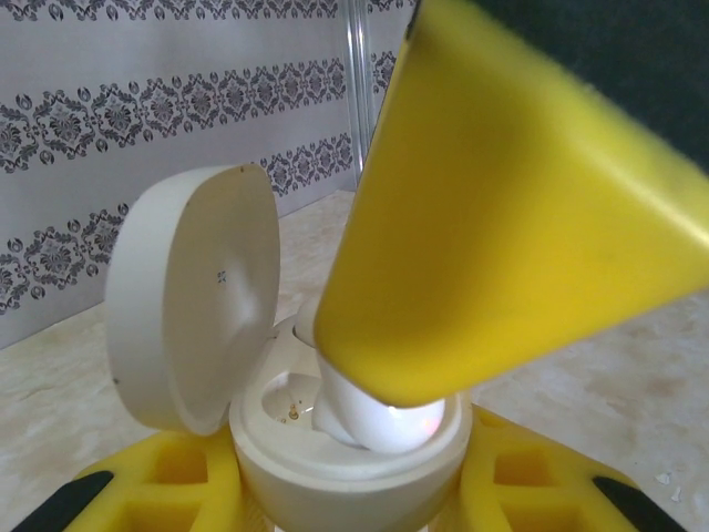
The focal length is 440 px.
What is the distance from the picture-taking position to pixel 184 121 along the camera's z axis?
576 mm

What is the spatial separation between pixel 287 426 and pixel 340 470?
11 mm

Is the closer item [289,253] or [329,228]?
[289,253]

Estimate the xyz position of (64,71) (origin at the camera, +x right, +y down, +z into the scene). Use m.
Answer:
(-0.300, -0.210, 0.457)

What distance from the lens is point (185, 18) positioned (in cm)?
55.0

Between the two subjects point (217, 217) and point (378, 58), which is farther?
point (378, 58)

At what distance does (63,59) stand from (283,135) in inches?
12.89

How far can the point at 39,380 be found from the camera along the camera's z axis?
1.295 feet

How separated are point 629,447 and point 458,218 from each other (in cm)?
30.5

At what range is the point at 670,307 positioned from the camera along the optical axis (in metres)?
0.395

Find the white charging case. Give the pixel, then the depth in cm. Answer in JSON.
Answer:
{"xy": [345, 478], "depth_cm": 5.6}

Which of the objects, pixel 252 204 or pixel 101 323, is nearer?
pixel 252 204

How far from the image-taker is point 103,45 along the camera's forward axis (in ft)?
1.581

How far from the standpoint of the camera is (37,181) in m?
0.454

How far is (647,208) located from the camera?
3.3 cm

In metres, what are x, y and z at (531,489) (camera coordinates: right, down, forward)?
(0.025, 0.030, 0.058)

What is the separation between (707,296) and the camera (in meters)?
0.405
